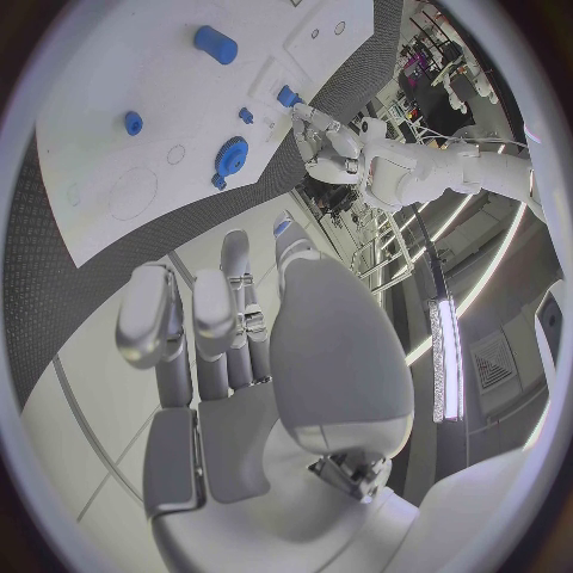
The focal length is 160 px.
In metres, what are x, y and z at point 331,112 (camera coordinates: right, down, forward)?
(0.139, -0.386, 0.336)

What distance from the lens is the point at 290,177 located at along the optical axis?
1.935ft

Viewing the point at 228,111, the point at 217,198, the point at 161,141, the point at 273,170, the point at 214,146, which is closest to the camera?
the point at 161,141

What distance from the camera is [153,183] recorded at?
0.476ft

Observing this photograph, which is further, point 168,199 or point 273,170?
point 273,170

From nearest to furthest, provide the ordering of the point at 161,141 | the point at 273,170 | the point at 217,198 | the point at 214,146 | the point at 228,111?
the point at 161,141
the point at 228,111
the point at 214,146
the point at 217,198
the point at 273,170

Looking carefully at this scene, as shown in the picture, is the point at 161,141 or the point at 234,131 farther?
the point at 234,131

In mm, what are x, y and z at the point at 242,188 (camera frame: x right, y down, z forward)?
(-95, -195, 366)

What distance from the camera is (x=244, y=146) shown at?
218 millimetres

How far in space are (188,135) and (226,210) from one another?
0.845 ft

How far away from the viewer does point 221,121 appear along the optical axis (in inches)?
6.14

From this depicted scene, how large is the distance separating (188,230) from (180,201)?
100 millimetres

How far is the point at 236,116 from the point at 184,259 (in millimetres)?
991

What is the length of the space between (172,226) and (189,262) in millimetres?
856

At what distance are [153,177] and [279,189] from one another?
1.803ft

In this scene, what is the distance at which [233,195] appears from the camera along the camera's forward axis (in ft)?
1.18

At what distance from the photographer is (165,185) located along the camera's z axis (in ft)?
0.54

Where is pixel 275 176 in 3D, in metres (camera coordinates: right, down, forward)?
(-0.019, -0.278, 0.464)

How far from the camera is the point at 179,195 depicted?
0.667ft

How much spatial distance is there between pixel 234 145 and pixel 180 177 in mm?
87

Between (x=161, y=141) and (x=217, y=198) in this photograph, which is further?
(x=217, y=198)

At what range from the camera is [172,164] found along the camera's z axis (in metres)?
0.15

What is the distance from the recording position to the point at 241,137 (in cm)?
20.9
